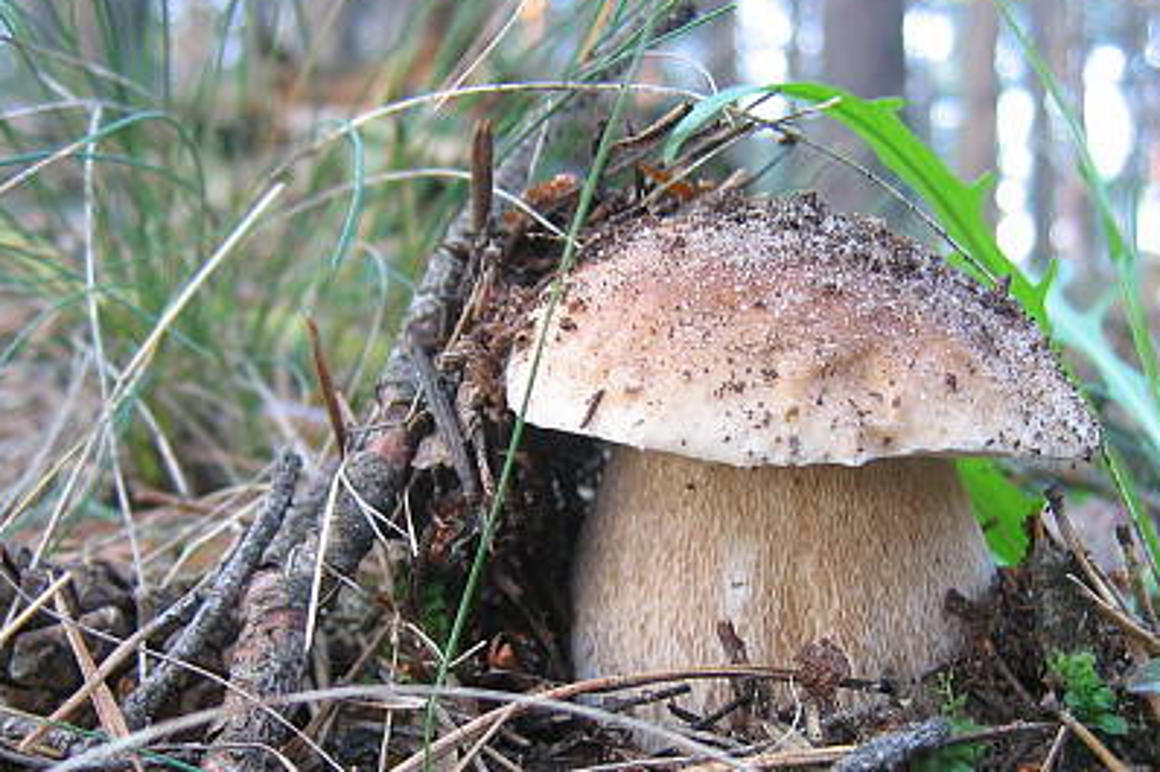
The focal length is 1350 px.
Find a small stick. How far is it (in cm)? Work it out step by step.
Position in the image: (217, 598)
Opposite edges: (132, 729), (298, 455)
Size in the image = √((298 - 132)² + (729 - 455)²) = 320 px
Physical size ≈ 5.1 cm
Distance = focal length × physical size / size in the image = 1350 × 5.1 / 320 = 21.5 cm
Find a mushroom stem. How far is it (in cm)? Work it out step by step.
Position in the image: (773, 563)
Opposite edges: (575, 569), (992, 557)
Size in the image = √((992 - 575)² + (569 - 557)²) = 417 px
Physical size ≈ 7.2 cm
Distance = focal length × physical size / size in the image = 1350 × 7.2 / 417 = 23.3 cm
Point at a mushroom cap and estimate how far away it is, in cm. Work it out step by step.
Position in the image: (794, 348)
Opposite edges: (537, 318), (1074, 388)
Size in the image = √((1074 - 537)² + (388 - 318)²) = 542 px
Physical size ≈ 8.2 cm
Distance = focal length × physical size / size in the image = 1350 × 8.2 / 542 = 20.4 cm
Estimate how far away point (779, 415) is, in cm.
19.5
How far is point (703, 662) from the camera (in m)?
0.23
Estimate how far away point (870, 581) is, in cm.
22.9
